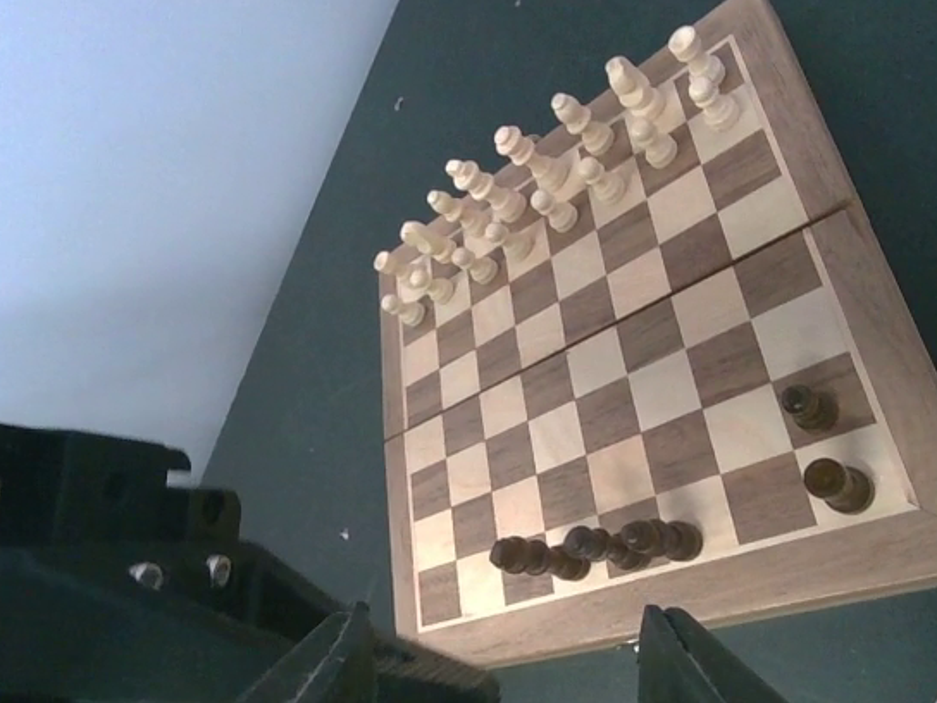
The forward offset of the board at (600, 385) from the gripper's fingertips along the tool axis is 23 cm.
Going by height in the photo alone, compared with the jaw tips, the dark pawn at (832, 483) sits higher.
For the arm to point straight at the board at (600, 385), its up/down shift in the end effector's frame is 6 cm down.
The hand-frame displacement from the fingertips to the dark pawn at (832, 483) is 11 cm to the right, 5 cm down and 12 cm forward.
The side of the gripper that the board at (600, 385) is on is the right.
